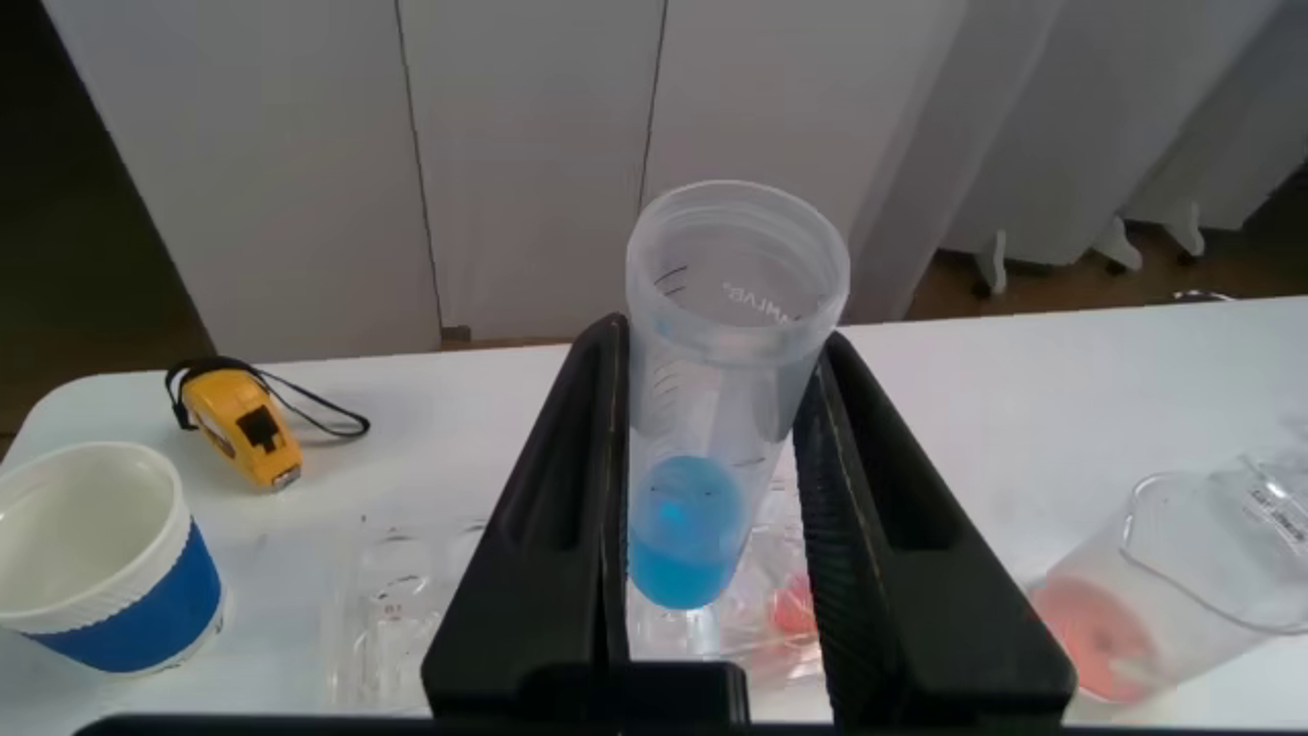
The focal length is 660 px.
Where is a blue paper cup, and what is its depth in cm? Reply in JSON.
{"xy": [111, 585], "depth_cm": 24.1}
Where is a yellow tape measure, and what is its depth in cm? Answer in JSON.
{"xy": [225, 395], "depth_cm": 34.3}
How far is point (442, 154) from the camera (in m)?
1.122
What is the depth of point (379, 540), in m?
0.357
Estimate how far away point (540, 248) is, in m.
1.291
